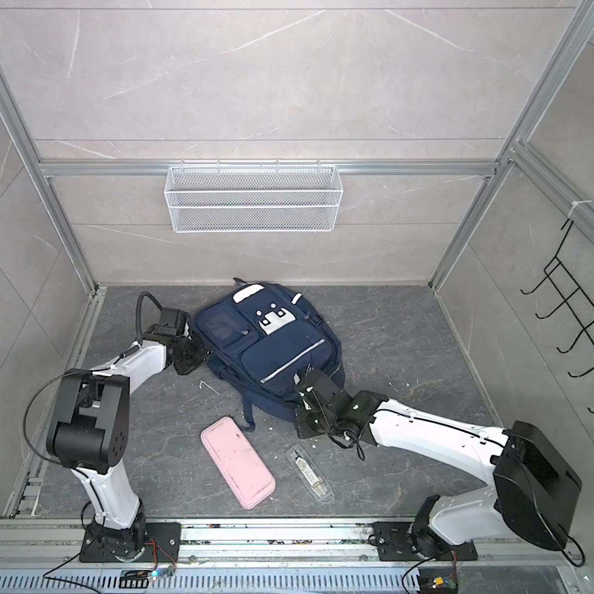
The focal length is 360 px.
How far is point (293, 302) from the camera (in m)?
1.129
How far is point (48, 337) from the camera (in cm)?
102.3
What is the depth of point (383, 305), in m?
1.178
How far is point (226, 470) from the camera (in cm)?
81.8
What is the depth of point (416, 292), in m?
1.231
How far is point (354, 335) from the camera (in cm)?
110.2
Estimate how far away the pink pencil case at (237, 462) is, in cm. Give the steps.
Edges: (221, 472), (253, 451)
Actual span ≈ 8.8 cm
Span in pixels = √((253 - 221)² + (472 - 451)²) = 38 px
Depth = focal length × actual span / span in pixels = 360 × 8.8 / 38 = 83.4 cm
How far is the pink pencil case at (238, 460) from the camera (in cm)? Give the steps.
Edges: (212, 421), (263, 500)
Actual span ≈ 21.2 cm
Span in pixels = √((263 - 212)² + (500 - 421)²) = 94 px
Depth = focal length × actual span / span in pixels = 360 × 21.2 / 94 = 81.2 cm
